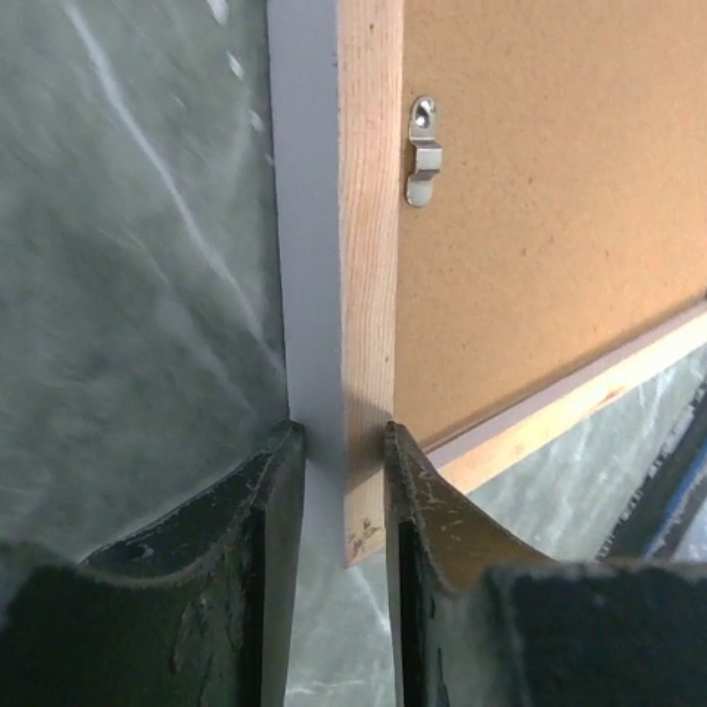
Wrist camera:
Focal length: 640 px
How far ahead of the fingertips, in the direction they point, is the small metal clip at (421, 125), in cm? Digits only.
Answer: 4.6
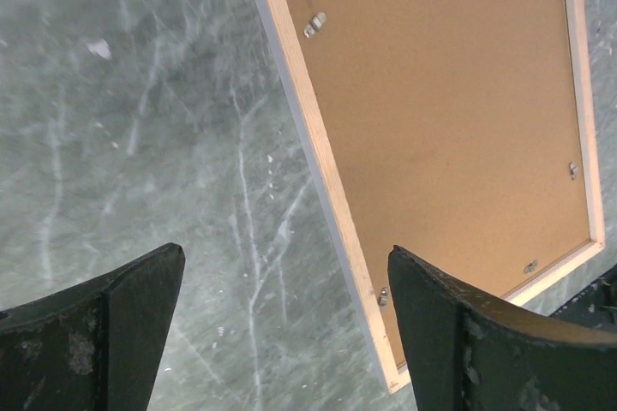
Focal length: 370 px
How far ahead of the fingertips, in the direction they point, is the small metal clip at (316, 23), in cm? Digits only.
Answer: 20.6
